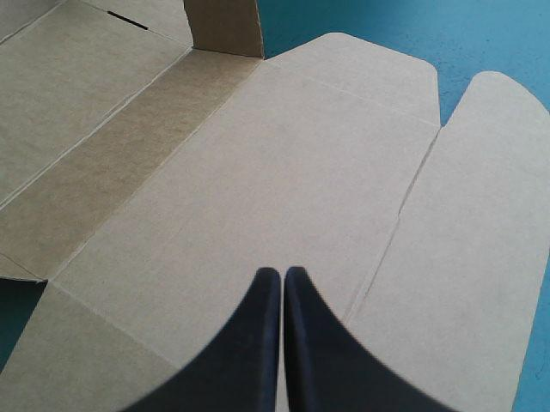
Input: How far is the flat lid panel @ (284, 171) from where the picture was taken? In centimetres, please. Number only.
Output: 35.2
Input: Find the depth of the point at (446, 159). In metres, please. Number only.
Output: 0.358
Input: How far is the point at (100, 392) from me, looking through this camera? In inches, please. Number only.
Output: 9.7
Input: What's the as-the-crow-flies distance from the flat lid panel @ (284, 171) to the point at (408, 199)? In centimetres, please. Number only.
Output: 10.1
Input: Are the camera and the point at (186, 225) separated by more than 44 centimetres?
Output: nope
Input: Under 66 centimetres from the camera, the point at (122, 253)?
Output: yep
